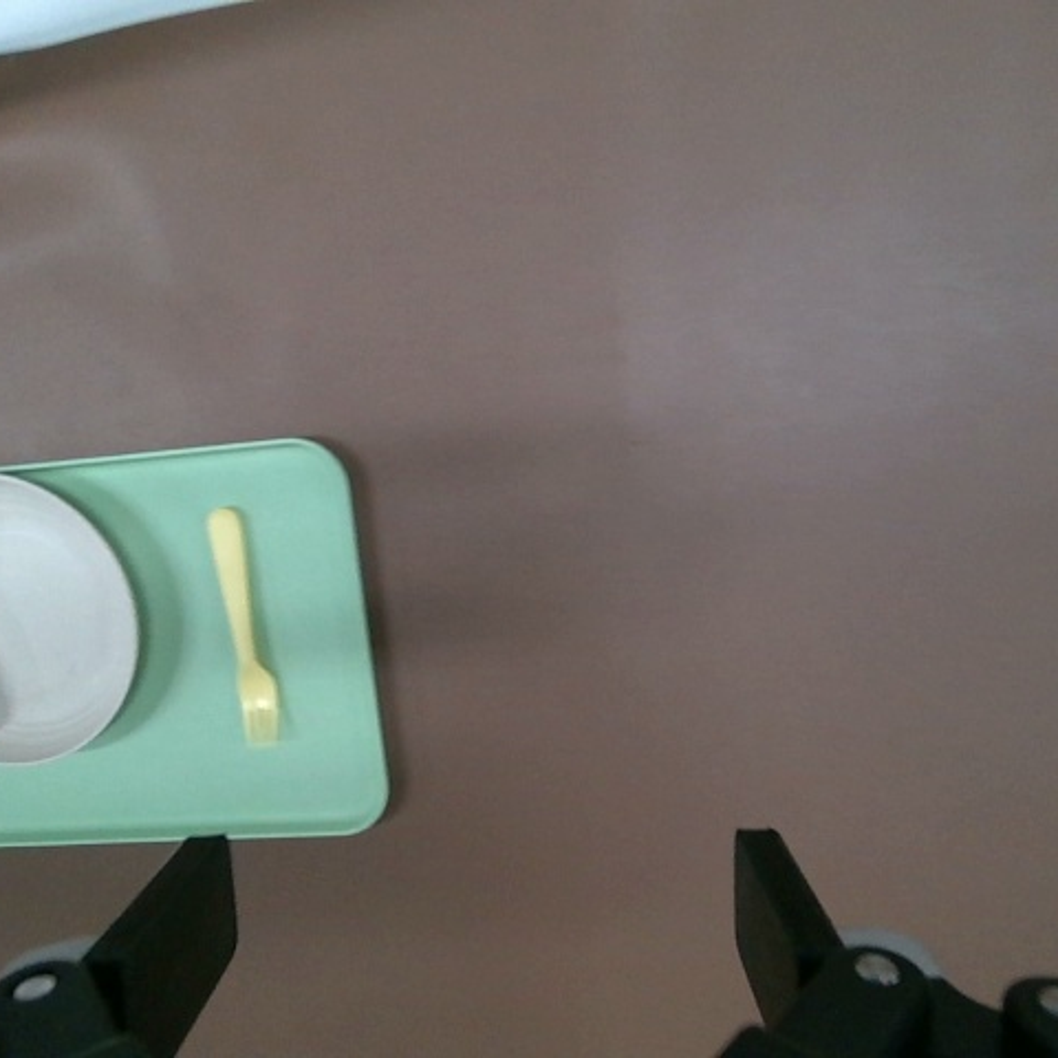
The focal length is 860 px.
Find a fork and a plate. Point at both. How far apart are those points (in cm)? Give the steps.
Fork: pixel (258, 693), depth ≈ 56.3 cm
Plate: pixel (47, 622), depth ≈ 57.4 cm
Difference across the image ≈ 15.5 cm
Depth difference = 57.4 − 56.3 = 1.1 cm
Straight-line distance = √(difference across the image² + depth difference²) = √(15.5² + 1.1²) = 15.5 cm
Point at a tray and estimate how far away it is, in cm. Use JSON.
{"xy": [170, 772], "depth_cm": 58.2}
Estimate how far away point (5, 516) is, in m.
0.56
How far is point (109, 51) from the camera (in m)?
0.51
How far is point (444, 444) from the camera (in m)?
0.53
